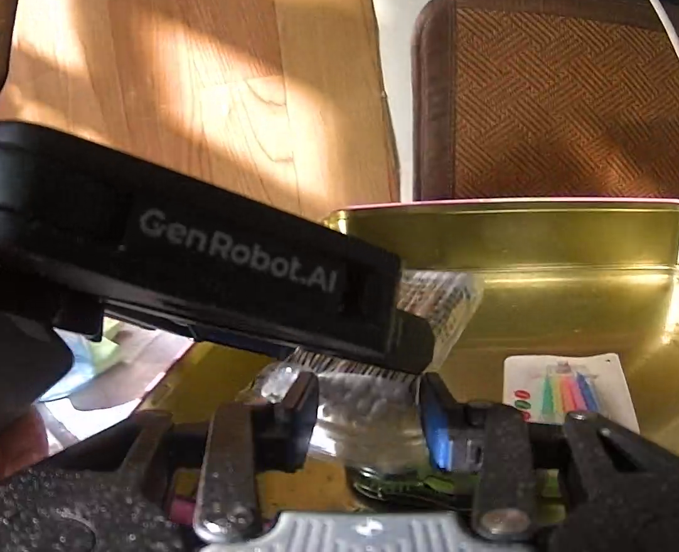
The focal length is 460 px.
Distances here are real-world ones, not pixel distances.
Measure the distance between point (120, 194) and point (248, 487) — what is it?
51 mm

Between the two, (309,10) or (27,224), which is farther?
(309,10)

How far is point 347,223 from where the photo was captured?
38.2 centimetres

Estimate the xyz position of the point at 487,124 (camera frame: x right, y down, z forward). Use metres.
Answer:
(0.125, -0.130, 0.370)

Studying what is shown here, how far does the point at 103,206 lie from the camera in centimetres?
7.1

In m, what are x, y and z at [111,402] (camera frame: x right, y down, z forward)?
(-0.143, 0.078, 0.260)

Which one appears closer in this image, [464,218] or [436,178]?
[464,218]

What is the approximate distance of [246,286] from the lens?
0.271 feet

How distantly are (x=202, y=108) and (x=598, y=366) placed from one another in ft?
1.33

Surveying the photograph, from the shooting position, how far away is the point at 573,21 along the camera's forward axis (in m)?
0.32

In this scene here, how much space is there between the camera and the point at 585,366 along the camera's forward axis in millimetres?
234

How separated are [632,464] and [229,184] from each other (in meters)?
0.44

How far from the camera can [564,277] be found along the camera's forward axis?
0.35m

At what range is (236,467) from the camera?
7.4 cm

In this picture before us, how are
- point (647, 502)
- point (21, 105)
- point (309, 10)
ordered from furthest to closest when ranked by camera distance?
1. point (21, 105)
2. point (309, 10)
3. point (647, 502)

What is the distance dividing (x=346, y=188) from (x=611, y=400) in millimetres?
305

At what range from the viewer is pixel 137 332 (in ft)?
1.16

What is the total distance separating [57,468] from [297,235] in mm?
59

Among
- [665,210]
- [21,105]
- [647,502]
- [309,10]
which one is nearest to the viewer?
[647,502]

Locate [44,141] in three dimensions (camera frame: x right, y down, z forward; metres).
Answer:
(-0.050, -0.022, 0.065)

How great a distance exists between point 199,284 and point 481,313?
0.907 feet

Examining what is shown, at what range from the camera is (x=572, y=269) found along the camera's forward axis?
34.6cm

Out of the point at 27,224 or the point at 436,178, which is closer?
the point at 27,224
